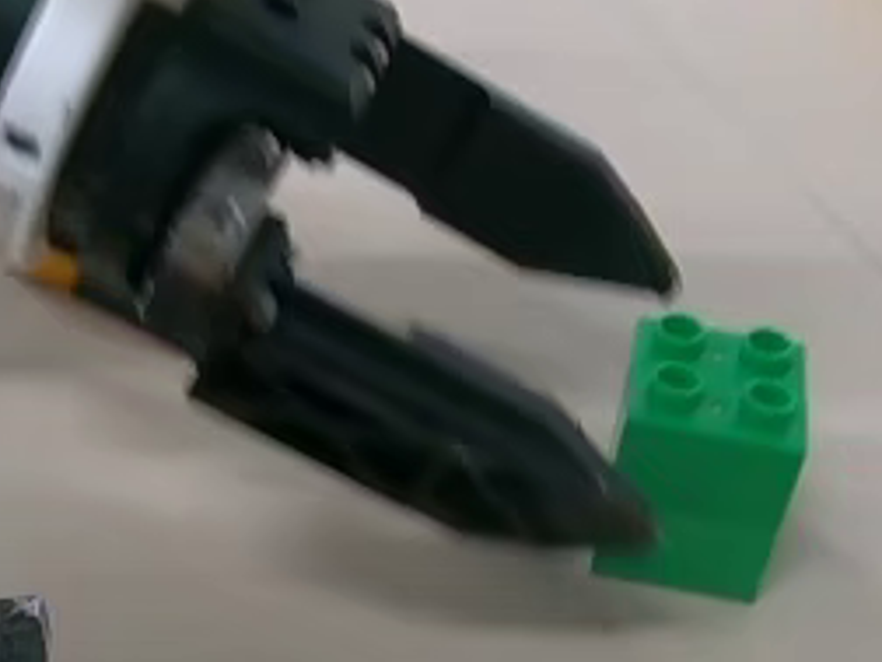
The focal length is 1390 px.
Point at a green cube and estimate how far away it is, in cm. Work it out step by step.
Location: (712, 446)
Opposite edges: (686, 590), (732, 335)
Span in the image = sqrt((732 - 686)^2 + (590 - 335)^2) = 259 px
True span ≈ 4.7 cm
Distance = focal length * true span / span in the image = 1390 * 4.7 / 259 = 25.2 cm
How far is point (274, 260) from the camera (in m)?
0.22
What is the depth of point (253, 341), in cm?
21.8
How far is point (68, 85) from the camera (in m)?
0.20
